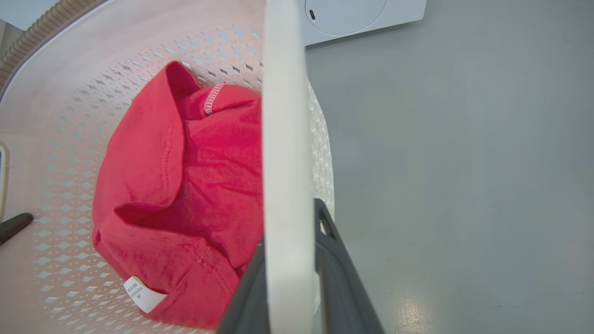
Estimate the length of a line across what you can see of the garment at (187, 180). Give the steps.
Real span ≈ 15.7 cm
Edge pixels: (148, 286), (224, 85)
Span in the image = √((224 − 148)² + (286 − 85)²) = 215 px
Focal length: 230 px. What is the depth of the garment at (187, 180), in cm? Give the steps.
Depth = focal length × real span / span in the image = 230 × 15.7 / 215 = 16.8 cm
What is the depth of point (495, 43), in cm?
16.1
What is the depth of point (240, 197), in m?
0.164
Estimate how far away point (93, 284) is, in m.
0.208
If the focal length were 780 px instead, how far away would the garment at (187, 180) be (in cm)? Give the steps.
Depth = focal length × real span / span in the image = 780 × 15.7 / 215 = 57.0 cm
